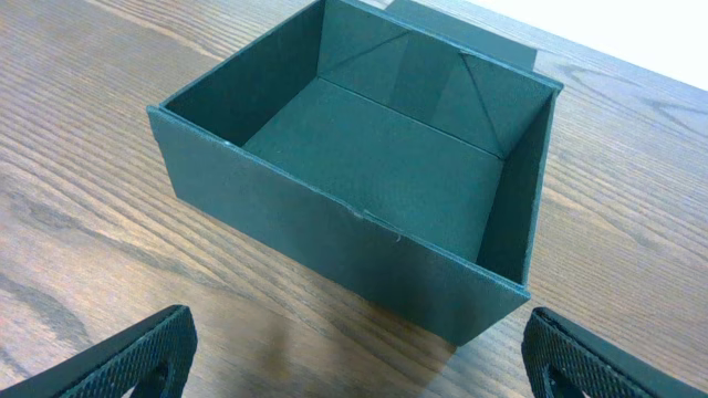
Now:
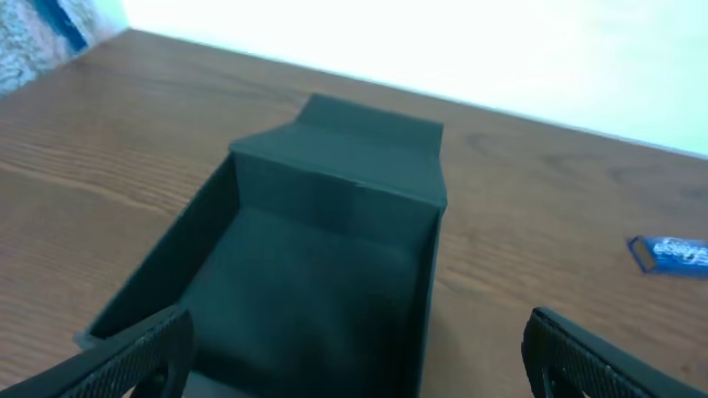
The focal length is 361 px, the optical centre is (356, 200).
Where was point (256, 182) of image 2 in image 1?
[341, 43]
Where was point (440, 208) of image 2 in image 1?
[555, 90]
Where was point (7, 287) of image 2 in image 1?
[73, 97]
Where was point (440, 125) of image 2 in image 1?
[534, 49]
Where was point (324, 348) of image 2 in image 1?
[394, 219]
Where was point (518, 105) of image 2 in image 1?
[622, 49]
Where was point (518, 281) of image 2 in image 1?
[612, 207]
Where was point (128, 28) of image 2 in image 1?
out of view
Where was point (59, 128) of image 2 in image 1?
out of view
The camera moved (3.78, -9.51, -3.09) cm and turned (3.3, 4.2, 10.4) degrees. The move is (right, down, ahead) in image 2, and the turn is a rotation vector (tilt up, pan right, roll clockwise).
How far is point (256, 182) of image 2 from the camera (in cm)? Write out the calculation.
In image 1: (341, 43)
Lens distortion: small
Corrected for the turn = (341, 43) rotated by (-3.3, -4.2, -10.4) degrees = (289, 73)
Disparity in y = 73 - 182 = -109 px
Pixels from centre = 73 - 200 = -127 px
Depth = (focal length · move down - pixels from centre · move ahead) / disparity = (361 · (-9.51) - (-127) · (-3.09)) / (-109) = (-3433.11 - 392.43) / (-109) = -3825.54 / (-109) = 35.1 cm
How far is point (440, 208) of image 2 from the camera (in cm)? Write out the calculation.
In image 1: (555, 90)
Lens distortion: small
Corrected for the turn = (555, 90) rotated by (-3.3, -4.2, -10.4) degrees = (499, 86)
Disparity in y = 86 - 208 = -122 px
Pixels from centre = 86 - 200 = -114 px
Depth = (focal length · move down - pixels from centre · move ahead) / disparity = (361 · (-9.51) - (-114) · (-3.09)) / (-122) = (-3433.11 - 352.26) / (-122) = -3785.37 / (-122) = 31.0 cm
